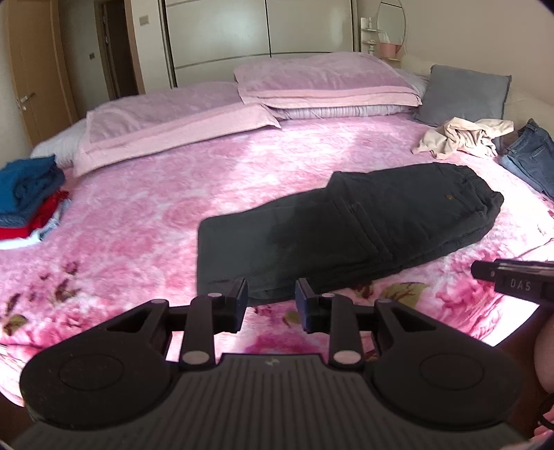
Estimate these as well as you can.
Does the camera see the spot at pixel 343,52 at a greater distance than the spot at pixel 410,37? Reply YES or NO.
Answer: NO.
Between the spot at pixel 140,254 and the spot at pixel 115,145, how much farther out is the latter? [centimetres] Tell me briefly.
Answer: Close to 33.1cm.
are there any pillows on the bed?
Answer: yes, near the far end
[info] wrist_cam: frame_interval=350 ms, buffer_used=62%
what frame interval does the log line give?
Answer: the frame interval is 350 ms.
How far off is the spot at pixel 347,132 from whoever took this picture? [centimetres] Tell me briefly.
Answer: Approximately 84.3cm.
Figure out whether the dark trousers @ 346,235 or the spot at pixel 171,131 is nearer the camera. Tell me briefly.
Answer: The closer one is the dark trousers @ 346,235.
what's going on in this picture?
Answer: a black gripper is held over a bed with a pink floral cover, with dark clothing laid out in the middle and more folded fabrics at the sides.
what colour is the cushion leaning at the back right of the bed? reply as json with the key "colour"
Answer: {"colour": "grey"}
